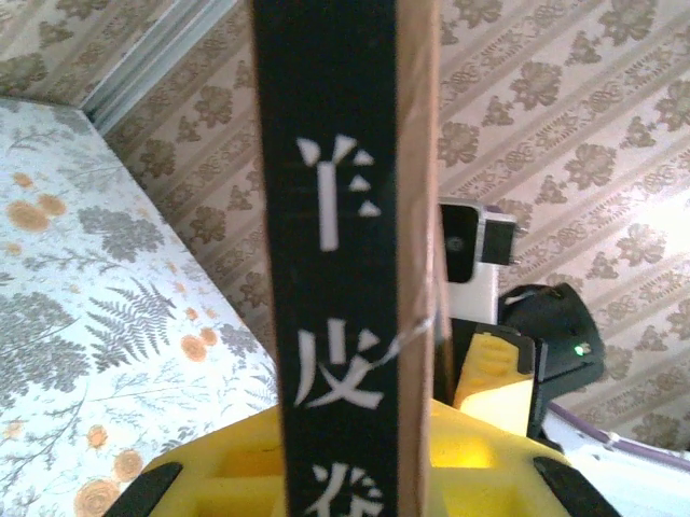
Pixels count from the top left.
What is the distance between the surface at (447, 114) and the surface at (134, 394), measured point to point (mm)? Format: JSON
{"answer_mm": 545}

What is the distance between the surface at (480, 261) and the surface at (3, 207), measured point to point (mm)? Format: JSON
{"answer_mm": 484}

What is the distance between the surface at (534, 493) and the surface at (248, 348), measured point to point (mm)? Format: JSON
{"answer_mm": 626}

